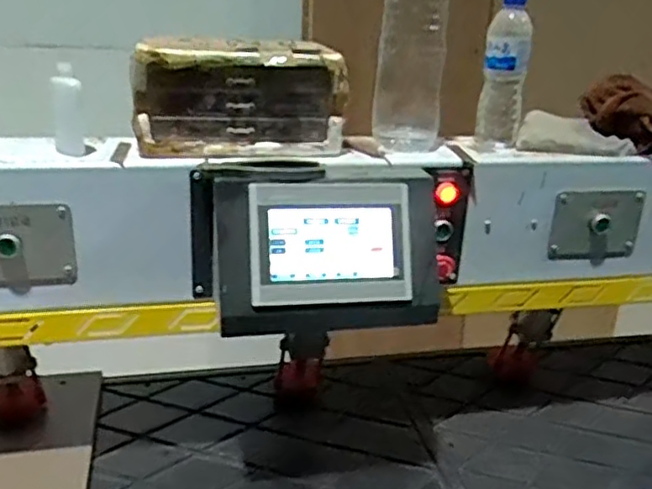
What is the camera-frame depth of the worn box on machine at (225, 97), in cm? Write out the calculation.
Edges: (131, 94), (348, 94)
Actual size across the view ≈ 28.5 cm
Apparent size = 348 - 131 = 217 px
Focal length ≈ 670 px
Distance from the camera = focal length · actual size / apparent size = 670 · 28.5 / 217 = 88.0 cm
